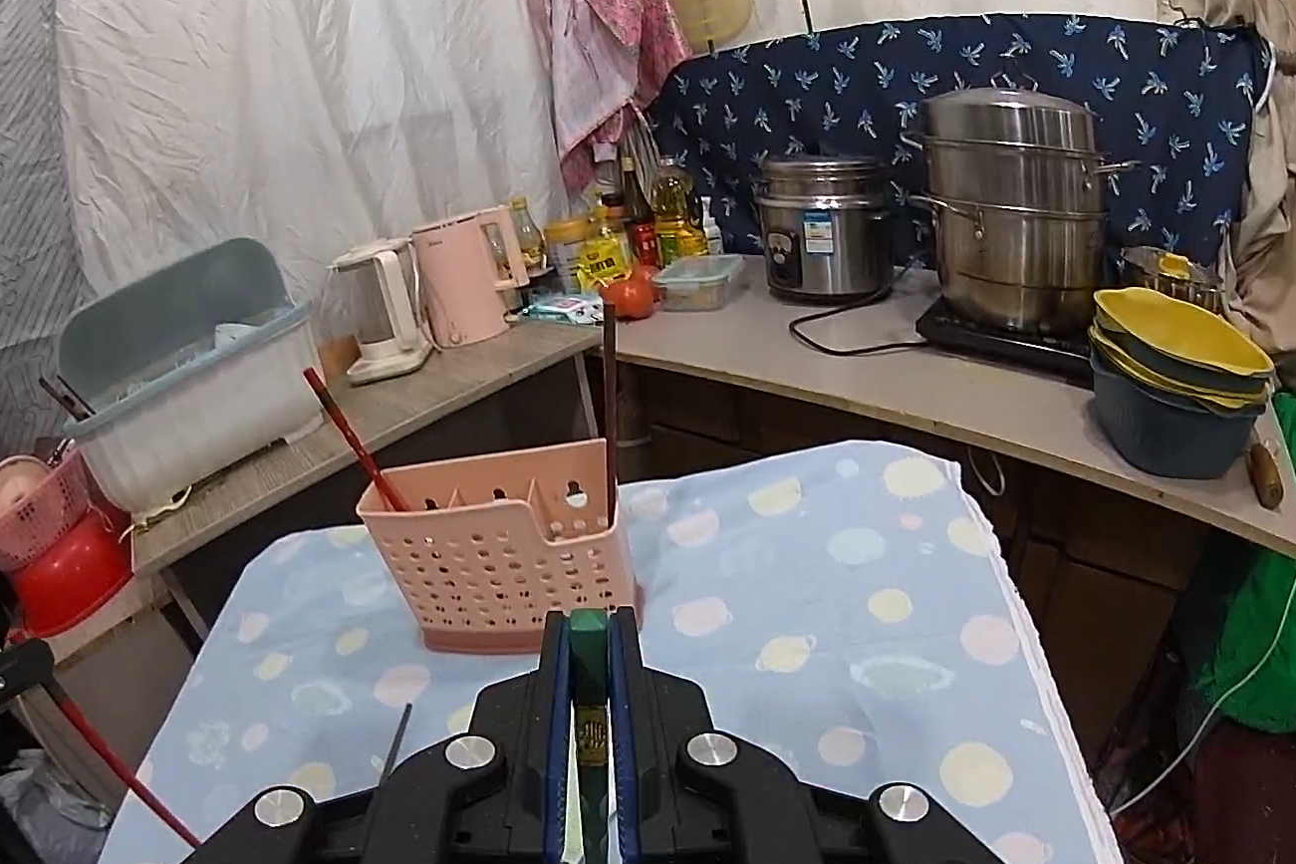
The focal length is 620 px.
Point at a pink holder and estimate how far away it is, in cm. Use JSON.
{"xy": [507, 540], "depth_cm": 42.0}
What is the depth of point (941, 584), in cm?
42.1
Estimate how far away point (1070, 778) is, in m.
0.259
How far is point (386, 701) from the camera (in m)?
0.459
